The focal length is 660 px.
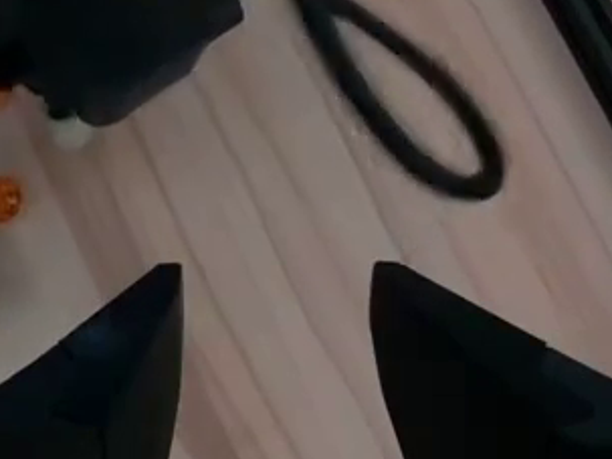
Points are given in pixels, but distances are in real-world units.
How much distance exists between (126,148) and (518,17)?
0.22m

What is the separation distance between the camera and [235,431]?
0.33 meters

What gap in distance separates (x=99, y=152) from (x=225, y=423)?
0.15m

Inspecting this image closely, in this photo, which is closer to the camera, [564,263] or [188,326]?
[188,326]

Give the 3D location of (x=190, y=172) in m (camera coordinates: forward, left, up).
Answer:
(0.329, 0.059, 0.029)

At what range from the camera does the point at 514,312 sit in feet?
1.16

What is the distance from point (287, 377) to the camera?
13.07 inches

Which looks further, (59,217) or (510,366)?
(59,217)

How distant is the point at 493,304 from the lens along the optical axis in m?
0.35

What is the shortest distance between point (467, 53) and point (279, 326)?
0.17 m

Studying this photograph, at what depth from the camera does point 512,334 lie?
82 millimetres

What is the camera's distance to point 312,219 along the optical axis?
13.32 inches

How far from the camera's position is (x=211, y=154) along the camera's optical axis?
33.1 centimetres

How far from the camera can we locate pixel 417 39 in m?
0.35

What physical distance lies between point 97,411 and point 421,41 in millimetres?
326

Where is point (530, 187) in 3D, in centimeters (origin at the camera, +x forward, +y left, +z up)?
(35.9, -11.4, 2.3)

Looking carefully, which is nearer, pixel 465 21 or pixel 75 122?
pixel 75 122
